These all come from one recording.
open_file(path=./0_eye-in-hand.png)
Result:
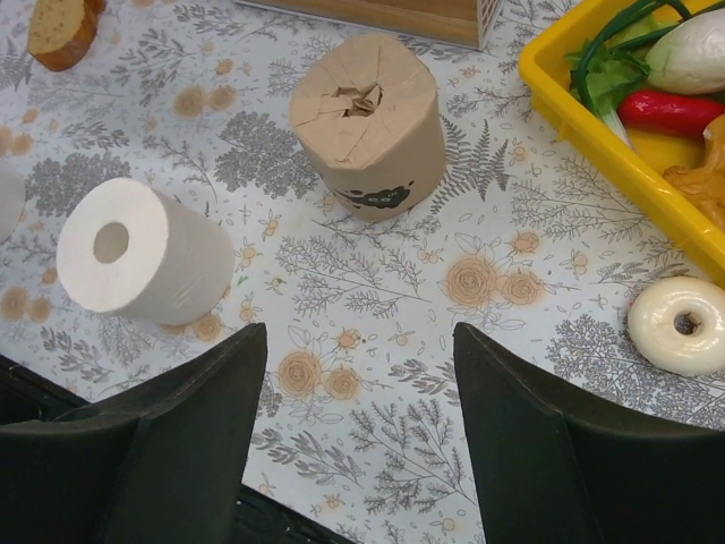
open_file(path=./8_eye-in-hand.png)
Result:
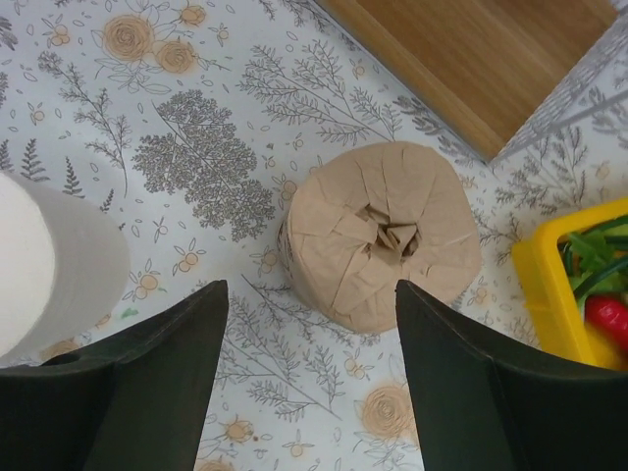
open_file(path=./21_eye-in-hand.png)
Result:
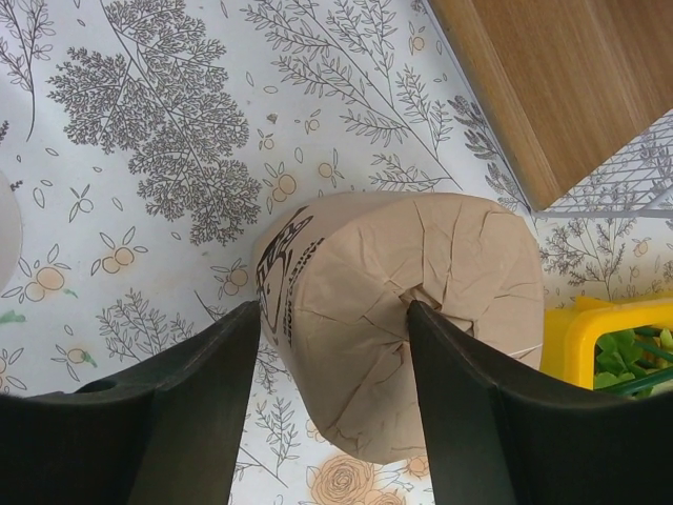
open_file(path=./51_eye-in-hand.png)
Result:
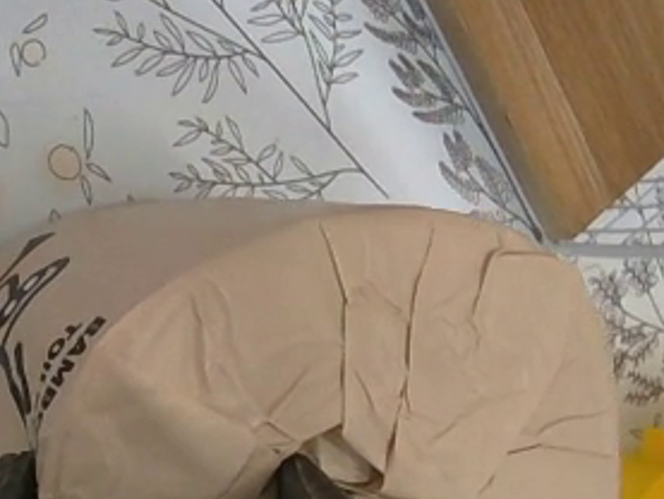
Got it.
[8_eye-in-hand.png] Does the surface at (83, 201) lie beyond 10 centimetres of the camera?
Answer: Yes
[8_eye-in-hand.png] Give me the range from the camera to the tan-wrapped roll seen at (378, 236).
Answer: 21.3 centimetres
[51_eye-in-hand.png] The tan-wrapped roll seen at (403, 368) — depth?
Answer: 14.4 centimetres
